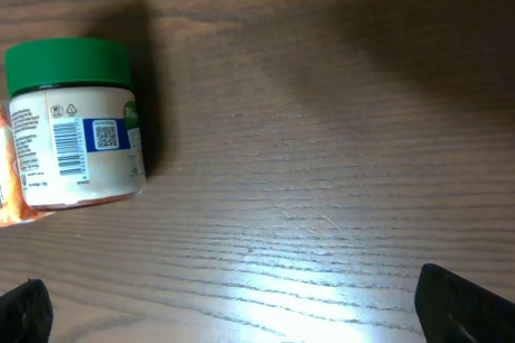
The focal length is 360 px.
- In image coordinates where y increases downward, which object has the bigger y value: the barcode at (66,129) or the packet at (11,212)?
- the packet
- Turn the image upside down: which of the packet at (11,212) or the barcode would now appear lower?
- the barcode
